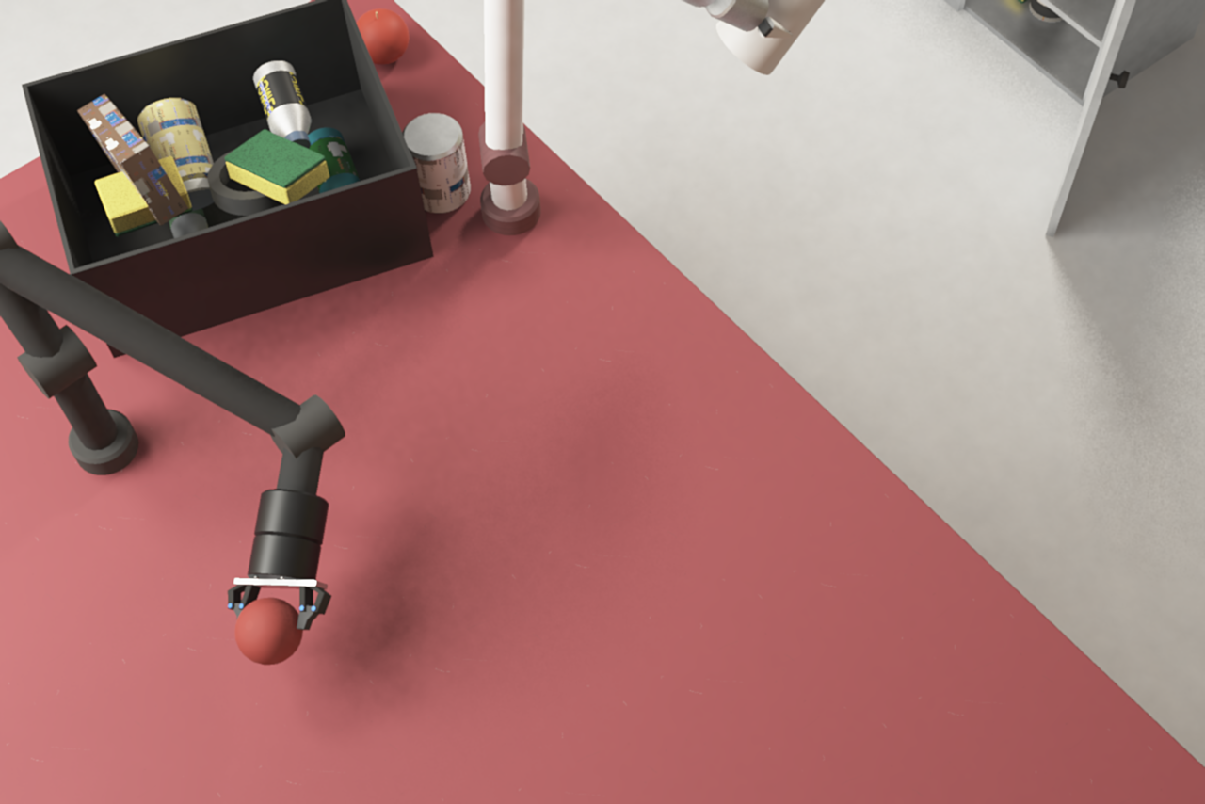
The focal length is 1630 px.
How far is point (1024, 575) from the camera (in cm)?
243.8
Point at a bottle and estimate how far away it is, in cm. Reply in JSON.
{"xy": [283, 102], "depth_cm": 194.3}
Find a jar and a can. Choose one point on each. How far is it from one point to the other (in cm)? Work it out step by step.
Jar: pixel (180, 142), depth ~ 193.9 cm
Can: pixel (439, 161), depth ~ 194.6 cm
Gap in the image plane ~ 30.9 cm
Depth gap = 194.6 - 193.9 = 0.7 cm
Distance = sqrt(gap in the image plane**2 + depth gap**2) = sqrt(30.9**2 + 0.7**2) = 30.9 cm
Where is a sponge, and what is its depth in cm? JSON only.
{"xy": [277, 167], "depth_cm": 187.5}
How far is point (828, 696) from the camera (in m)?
1.690
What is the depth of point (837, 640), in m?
1.722
